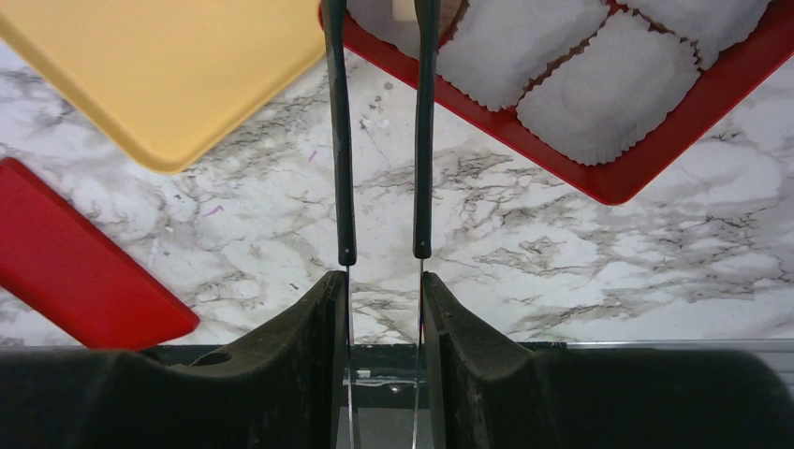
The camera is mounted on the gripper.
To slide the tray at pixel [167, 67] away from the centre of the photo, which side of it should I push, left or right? right
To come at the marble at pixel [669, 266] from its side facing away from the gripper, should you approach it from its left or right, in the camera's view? right
